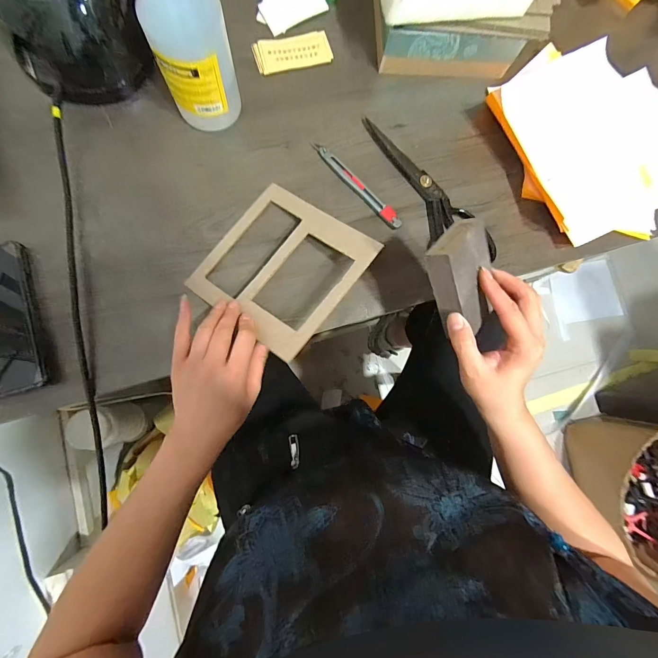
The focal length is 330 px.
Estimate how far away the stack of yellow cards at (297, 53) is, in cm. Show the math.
Opposite edges: (254, 59), (330, 45)
True size parallel to the image plane ~ 10.3 cm
Size in the image = sqrt((330 - 254)**2 + (59 - 45)**2) = 77 px
Distance from the camera = focal length * true size / size in the image = 330 * 10.3 / 77 = 44.1 cm
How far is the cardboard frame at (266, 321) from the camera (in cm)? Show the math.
Opposite edges: (359, 231), (266, 346)
True size parallel to the image plane ~ 17.1 cm
Size in the image = sqrt((359 - 266)**2 + (346 - 231)**2) = 148 px
Distance from the camera = focal length * true size / size in the image = 330 * 17.1 / 148 = 38.1 cm
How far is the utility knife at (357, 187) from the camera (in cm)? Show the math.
Opposite edges: (315, 144), (400, 227)
True size parallel to the image plane ~ 15.2 cm
Size in the image = sqrt((400 - 315)**2 + (227 - 144)**2) = 119 px
Distance from the camera = focal length * true size / size in the image = 330 * 15.2 / 119 = 42.2 cm
